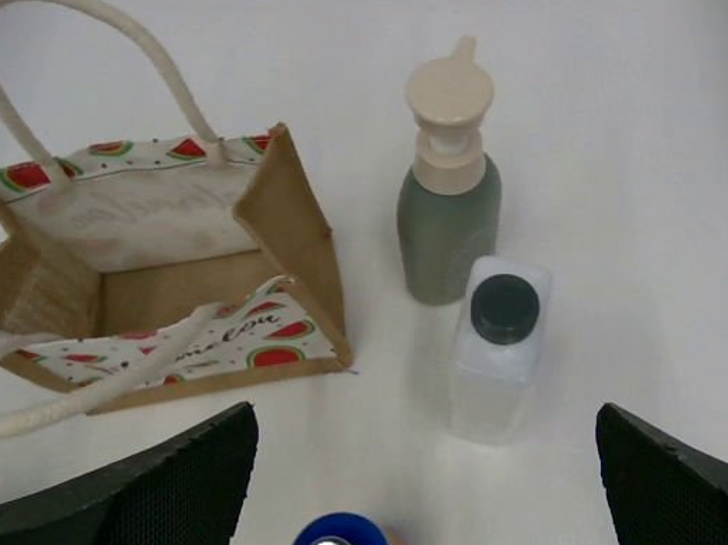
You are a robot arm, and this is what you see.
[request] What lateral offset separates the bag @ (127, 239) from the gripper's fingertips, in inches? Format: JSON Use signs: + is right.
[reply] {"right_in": -9.7}
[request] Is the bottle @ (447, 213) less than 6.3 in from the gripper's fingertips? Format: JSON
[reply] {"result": false}
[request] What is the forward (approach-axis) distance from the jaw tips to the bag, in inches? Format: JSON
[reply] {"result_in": 10.6}
